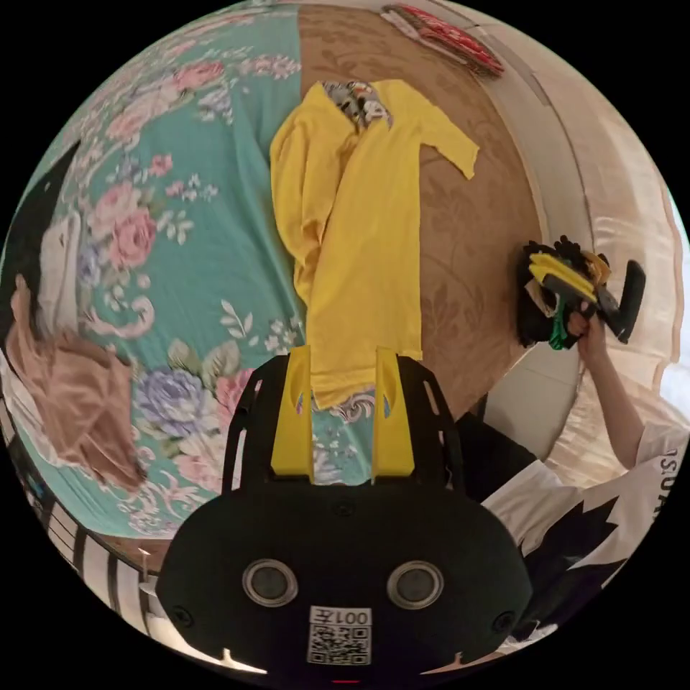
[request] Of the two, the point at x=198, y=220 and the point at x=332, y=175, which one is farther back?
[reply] Looks like the point at x=332, y=175.
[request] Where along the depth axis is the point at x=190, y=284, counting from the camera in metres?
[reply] About 0.232 meters.
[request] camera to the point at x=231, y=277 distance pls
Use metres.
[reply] 0.257 meters.
